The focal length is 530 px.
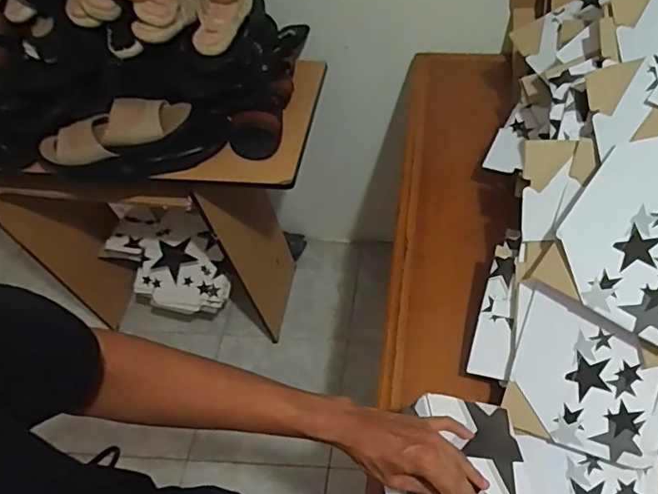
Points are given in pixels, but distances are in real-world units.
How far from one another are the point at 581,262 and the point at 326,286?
47.45 inches

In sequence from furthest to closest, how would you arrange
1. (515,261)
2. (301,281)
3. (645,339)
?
(301,281)
(515,261)
(645,339)

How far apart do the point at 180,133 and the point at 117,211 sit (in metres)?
0.71

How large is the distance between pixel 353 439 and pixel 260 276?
105.6 centimetres

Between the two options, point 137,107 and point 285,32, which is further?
point 285,32

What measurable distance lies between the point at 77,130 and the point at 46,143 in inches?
2.58

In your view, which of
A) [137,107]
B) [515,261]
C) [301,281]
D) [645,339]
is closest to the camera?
[645,339]

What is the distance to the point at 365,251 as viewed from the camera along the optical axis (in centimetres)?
181.4

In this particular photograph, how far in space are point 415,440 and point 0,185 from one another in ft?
3.67

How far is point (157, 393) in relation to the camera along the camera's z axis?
458mm

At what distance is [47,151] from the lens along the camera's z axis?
114.0cm

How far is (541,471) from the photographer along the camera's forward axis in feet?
2.06

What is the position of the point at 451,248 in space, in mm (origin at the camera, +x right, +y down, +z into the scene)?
(216, 5, 905)

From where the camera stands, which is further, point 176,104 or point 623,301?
point 176,104

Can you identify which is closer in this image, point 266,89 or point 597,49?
point 597,49

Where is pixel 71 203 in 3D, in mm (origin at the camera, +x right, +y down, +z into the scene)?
(-553, -82, 1327)

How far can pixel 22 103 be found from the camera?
1.14m

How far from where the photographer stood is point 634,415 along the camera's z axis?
1.890 feet

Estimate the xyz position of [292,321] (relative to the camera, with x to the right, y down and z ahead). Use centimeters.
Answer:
(-10.9, 25.4, 177.3)

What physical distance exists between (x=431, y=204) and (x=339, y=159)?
0.68 metres

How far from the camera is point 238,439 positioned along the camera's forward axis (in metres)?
1.47

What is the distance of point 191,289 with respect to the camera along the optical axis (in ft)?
5.14

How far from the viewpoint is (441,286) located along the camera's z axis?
0.88 meters
